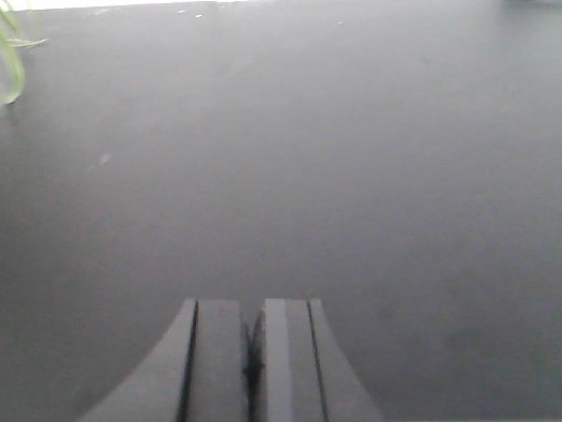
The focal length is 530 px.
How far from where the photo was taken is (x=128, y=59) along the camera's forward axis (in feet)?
2.148

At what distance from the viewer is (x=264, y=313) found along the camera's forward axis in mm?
108

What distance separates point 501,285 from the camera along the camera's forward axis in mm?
317

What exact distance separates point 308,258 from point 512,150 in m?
0.210

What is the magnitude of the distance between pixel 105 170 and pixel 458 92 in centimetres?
34.3

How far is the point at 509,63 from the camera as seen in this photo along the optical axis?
1.904 feet

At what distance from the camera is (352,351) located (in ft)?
0.925

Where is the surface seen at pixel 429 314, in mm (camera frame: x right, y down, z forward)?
(82, 57, 298)

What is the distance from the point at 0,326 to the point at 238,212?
16.8cm

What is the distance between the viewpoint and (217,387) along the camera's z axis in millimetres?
89

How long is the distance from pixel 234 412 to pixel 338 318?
0.221 m

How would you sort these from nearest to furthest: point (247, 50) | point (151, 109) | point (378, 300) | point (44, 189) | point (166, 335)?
point (166, 335), point (378, 300), point (44, 189), point (151, 109), point (247, 50)

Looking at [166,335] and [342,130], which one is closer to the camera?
[166,335]

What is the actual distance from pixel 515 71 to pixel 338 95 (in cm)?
18.9

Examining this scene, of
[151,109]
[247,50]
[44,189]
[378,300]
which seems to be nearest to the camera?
[378,300]

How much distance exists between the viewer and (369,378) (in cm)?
26.9

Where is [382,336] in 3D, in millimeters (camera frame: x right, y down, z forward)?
(54, 67, 285)

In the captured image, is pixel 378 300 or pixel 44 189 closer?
pixel 378 300

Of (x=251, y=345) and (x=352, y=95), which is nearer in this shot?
(x=251, y=345)

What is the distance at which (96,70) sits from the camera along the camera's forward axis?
24.71 inches

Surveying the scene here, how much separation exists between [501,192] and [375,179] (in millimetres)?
90

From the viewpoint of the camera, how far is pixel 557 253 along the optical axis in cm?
33.7

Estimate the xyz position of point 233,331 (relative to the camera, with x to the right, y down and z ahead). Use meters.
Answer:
(-0.009, 0.024, 0.105)
